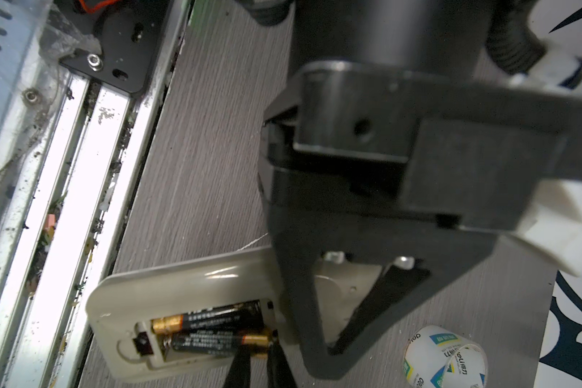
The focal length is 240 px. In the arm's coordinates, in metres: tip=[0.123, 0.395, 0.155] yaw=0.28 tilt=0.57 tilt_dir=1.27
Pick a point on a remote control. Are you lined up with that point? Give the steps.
Remote control: pixel (192, 283)
Spot straight below the gripper: (206, 274)
Error right in the image ≈ -0.024 m
Error up in the image ≈ 0.026 m, after correcting for the viewing angle (in raw pixels, the point is below the landing spot)
Image right, in the arm's axes = (cos(yaw), sin(yaw)) = (cos(0.28), sin(0.28)) = (0.961, 0.276)
Image up, in the arm's axes = (-sin(yaw), cos(yaw)) = (-0.276, 0.961)
Move = error right · image right + error up · image up = -0.024 · (0.961, 0.276) + 0.026 · (-0.276, 0.961) = (-0.030, 0.018) m
Goal = tip + move = (0.123, 0.395) + (-0.030, 0.018) = (0.093, 0.413) m
Distance to move = √((-0.030)² + 0.018²) = 0.035 m
Lined up (within 0.02 m)? 0.035 ≥ 0.02, so no
